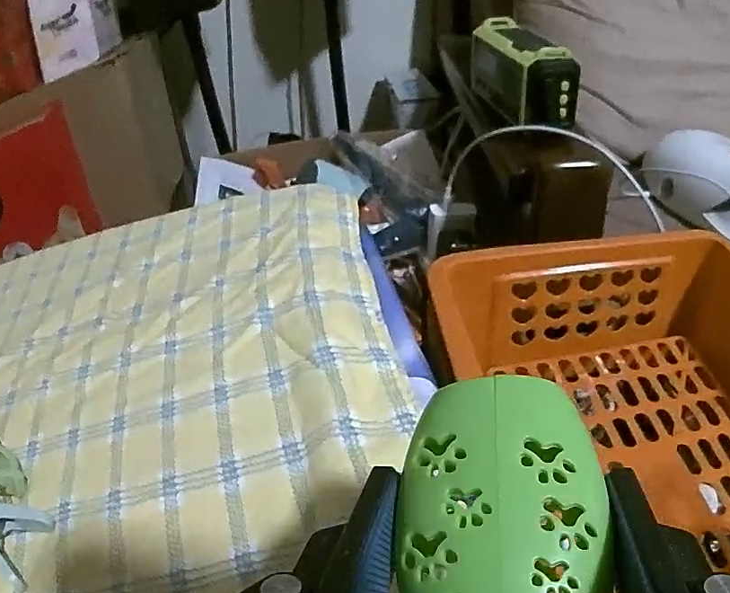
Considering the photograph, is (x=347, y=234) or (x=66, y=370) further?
(x=347, y=234)

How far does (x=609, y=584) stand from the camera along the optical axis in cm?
8.4

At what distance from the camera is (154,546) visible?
7.92 inches

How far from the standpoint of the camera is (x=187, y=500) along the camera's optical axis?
21.8 centimetres

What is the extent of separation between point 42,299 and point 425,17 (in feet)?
3.075

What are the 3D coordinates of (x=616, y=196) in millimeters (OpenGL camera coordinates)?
(336, 143, -692)

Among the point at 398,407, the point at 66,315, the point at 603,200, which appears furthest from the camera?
the point at 603,200

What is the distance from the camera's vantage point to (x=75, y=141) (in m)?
0.687

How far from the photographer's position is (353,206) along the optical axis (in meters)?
0.400

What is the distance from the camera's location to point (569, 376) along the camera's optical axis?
0.378 m

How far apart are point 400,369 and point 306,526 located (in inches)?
3.81

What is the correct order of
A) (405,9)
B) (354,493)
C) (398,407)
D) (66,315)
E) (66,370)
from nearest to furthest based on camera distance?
1. (354,493)
2. (398,407)
3. (66,370)
4. (66,315)
5. (405,9)

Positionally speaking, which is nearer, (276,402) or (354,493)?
(354,493)

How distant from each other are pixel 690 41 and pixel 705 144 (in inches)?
10.62

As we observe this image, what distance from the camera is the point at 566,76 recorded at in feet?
1.508

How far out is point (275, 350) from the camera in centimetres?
28.1

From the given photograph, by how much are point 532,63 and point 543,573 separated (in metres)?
0.468

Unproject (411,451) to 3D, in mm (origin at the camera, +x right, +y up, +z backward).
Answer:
(9, -32, -112)

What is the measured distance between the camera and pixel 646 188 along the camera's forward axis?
0.705m

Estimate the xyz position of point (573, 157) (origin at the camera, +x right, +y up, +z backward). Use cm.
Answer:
(17.3, 12.2, -44.0)

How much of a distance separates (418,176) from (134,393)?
20.94 inches

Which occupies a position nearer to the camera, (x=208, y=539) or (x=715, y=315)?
(x=208, y=539)

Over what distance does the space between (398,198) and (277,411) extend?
0.470 meters
